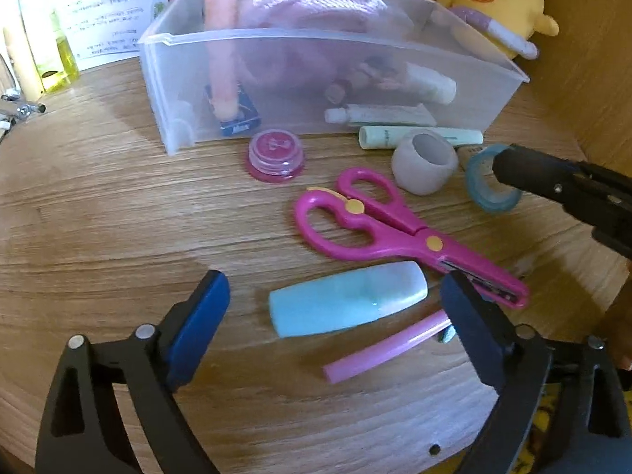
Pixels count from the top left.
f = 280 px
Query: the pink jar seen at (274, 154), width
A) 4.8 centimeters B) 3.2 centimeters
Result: B
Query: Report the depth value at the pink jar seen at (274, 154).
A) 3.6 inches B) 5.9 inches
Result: B
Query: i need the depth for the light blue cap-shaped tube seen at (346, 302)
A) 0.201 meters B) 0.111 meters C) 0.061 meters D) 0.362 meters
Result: B
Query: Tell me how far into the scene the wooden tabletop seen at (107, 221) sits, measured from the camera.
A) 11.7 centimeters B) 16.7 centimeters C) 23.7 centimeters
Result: A
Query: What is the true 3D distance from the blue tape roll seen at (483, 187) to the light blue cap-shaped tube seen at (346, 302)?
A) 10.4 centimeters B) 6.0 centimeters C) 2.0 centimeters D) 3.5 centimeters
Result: A
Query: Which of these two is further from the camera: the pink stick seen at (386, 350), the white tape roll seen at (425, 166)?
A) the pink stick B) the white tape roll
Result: B
